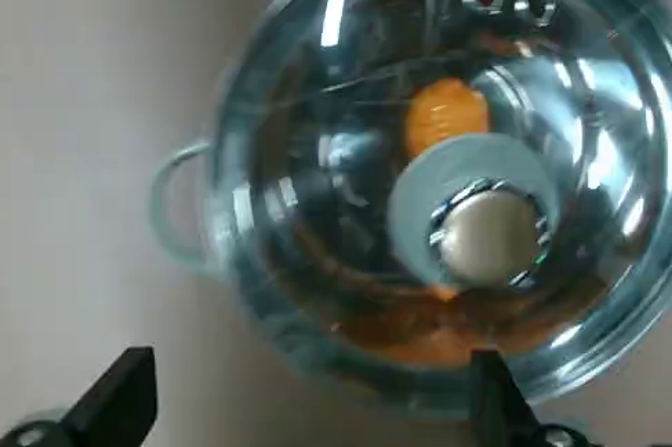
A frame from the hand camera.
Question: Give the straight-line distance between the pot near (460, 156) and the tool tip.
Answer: Approximately 0.097 meters.

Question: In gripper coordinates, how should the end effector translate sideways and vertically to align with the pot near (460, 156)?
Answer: Right 0.052 meters, up 0.054 meters.

